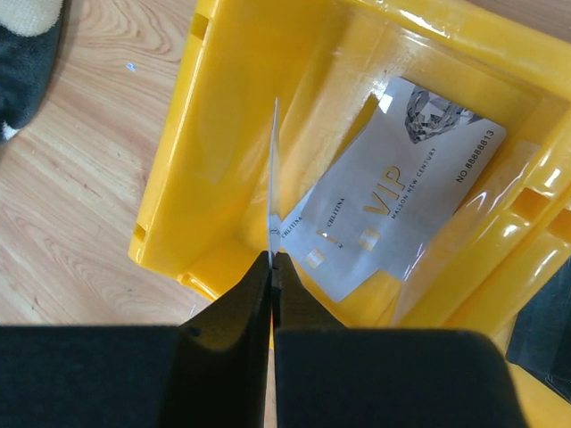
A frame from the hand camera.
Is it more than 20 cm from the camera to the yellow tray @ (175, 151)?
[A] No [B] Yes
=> A
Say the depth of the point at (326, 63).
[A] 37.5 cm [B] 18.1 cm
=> B
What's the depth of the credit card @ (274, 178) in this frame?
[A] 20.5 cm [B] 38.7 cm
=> A
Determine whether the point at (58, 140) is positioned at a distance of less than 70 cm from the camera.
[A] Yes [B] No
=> A
